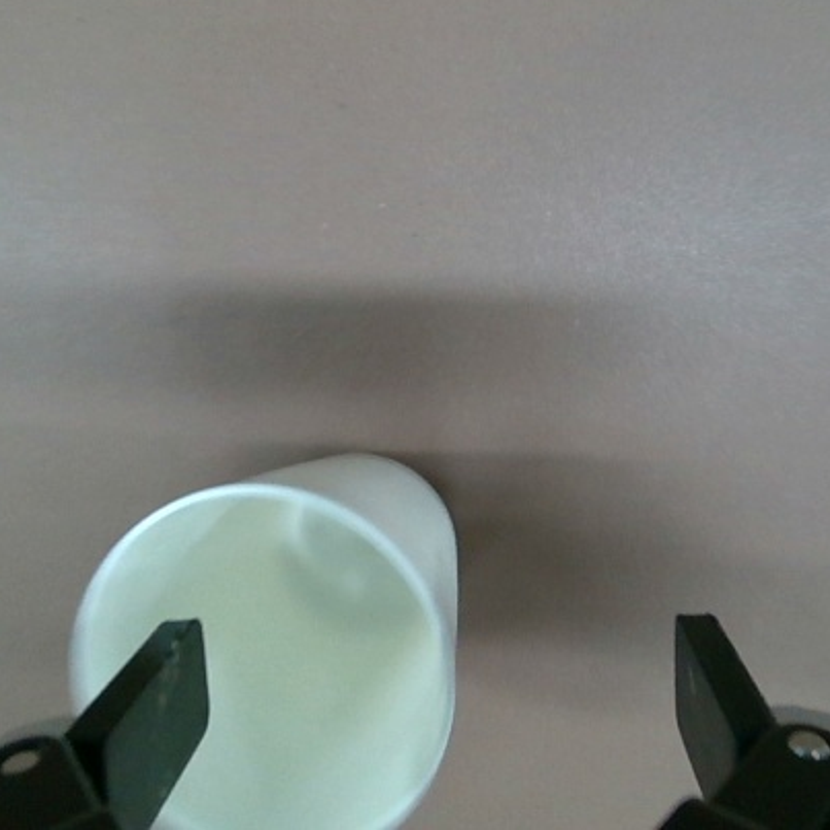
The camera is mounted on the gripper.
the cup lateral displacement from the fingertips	Left: 41 millimeters
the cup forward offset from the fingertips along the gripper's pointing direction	71 millimeters
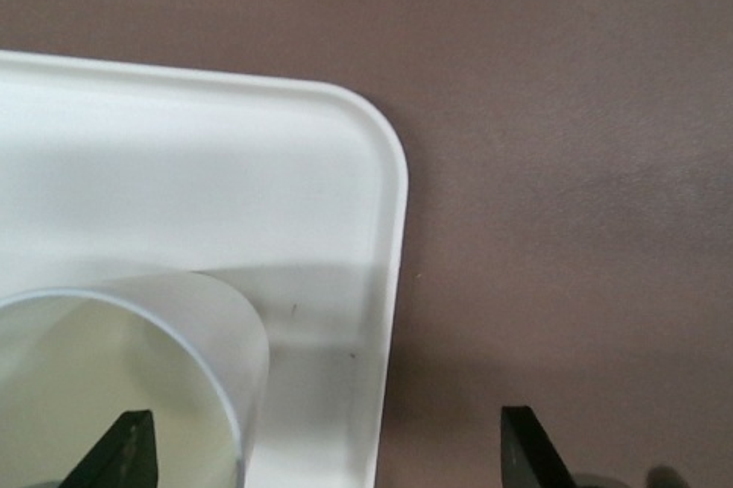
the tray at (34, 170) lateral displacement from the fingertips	Left: 107 millimeters
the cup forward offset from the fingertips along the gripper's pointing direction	8 millimeters
